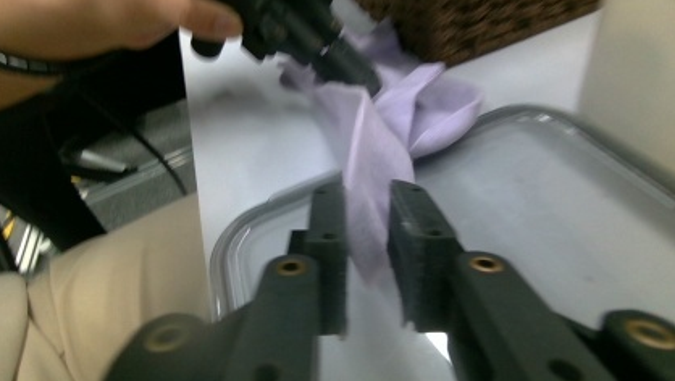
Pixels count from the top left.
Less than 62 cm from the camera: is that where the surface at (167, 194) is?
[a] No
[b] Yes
a
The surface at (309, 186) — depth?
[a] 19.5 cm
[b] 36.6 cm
a
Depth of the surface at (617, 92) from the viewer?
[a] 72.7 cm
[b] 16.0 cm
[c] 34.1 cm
b
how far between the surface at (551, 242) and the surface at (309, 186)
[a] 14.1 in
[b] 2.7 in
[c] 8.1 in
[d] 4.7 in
d
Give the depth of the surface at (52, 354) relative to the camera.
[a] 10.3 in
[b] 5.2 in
a
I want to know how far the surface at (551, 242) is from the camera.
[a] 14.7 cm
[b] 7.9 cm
a
